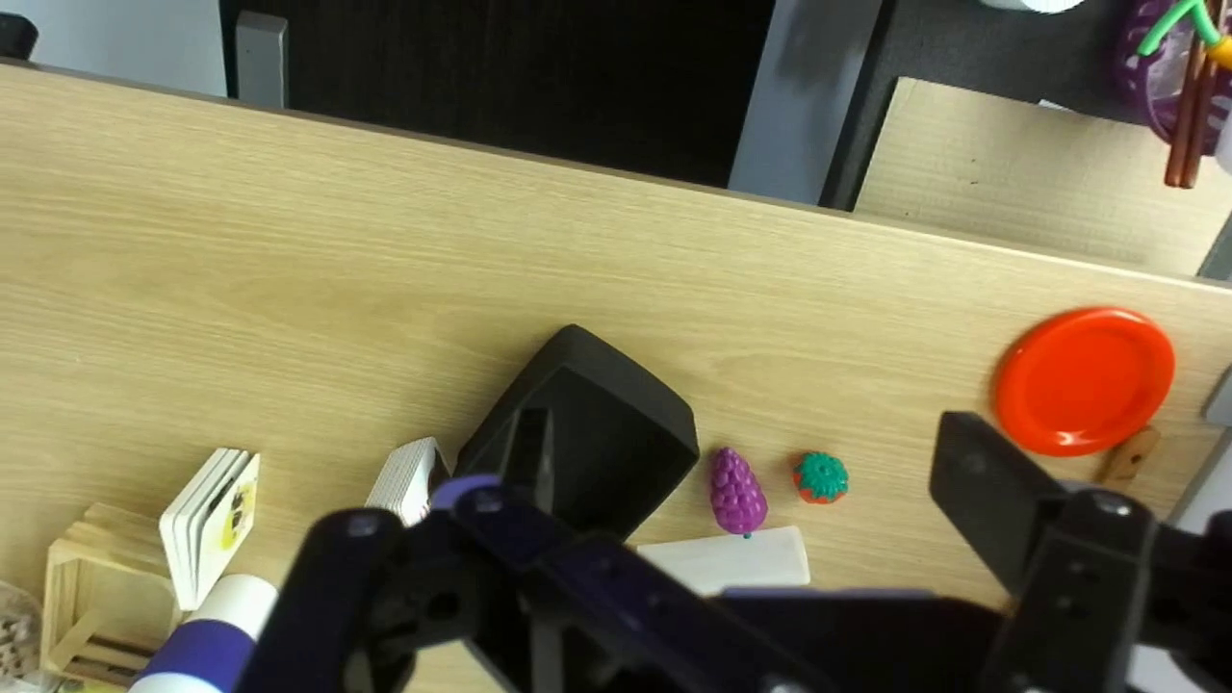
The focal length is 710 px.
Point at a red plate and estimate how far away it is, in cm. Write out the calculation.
Pixel: (1085, 382)
Endpoints: (988, 382), (1172, 382)
Span in the image = 1172 − 988 = 184 px
Real span ≈ 14.5 cm
Depth = focal length × real span / span in the image = 710 × 14.5 / 184 = 56.0 cm
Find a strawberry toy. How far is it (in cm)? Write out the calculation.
Pixel: (819, 478)
Endpoints: (792, 477), (849, 477)
Span in the image = 849 − 792 = 57 px
Real span ≈ 4.7 cm
Depth = focal length × real span / span in the image = 710 × 4.7 / 57 = 58.5 cm
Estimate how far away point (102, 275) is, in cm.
54.4
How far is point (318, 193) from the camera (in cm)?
51.7
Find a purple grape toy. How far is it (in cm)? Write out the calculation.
Pixel: (738, 493)
Endpoints: (720, 448), (749, 534)
Span in the image = √((749 − 720)² + (534 − 448)²) = 91 px
Real span ≈ 7.6 cm
Depth = focal length × real span / span in the image = 710 × 7.6 / 91 = 59.3 cm
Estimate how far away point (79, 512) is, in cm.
64.0
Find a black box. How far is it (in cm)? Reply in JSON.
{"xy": [630, 371], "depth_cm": 55.8}
